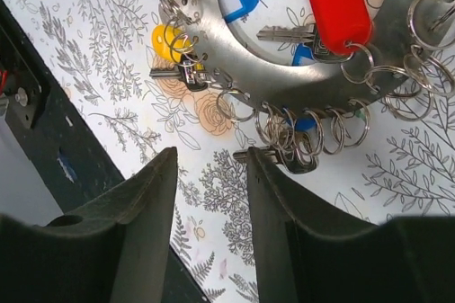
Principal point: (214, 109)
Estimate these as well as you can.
Prompt: Where would the yellow key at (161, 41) be in the camera's coordinate system (x right, y down, z forward)? Give x, y, z in millimetres.
Response: (-35, -44, 231)

